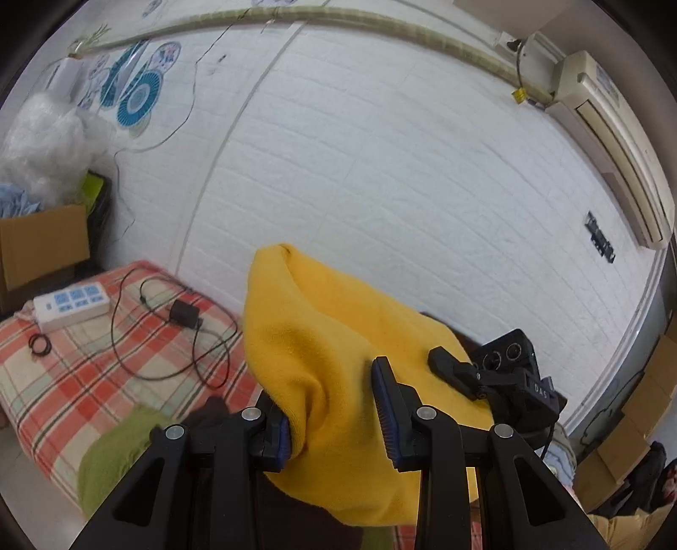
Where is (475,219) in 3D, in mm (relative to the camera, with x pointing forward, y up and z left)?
(563, 198, -338)

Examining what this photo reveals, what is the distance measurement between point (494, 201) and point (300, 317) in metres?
0.653

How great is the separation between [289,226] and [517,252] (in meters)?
0.600

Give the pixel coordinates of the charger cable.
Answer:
(185,314)

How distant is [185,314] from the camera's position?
1.615 feet

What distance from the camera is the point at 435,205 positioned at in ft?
1.841

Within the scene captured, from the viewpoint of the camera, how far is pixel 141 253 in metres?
0.621

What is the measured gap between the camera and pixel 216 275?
25.06 inches

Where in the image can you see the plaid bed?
(64, 372)

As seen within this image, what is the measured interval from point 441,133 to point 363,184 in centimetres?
24.2

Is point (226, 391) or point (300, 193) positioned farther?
point (300, 193)

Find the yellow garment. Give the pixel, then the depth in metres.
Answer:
(339, 339), 0.114 metres

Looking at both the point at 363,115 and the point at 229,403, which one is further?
the point at 363,115

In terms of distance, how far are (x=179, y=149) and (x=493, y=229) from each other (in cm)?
86.1

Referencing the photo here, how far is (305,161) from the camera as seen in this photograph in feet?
1.779

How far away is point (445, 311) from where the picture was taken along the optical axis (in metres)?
0.640

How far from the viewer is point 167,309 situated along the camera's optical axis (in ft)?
1.653

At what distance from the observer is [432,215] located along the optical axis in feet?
1.867

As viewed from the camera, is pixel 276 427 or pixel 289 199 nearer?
pixel 276 427

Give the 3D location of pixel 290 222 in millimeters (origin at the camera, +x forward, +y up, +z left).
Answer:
(589, 181, 114)
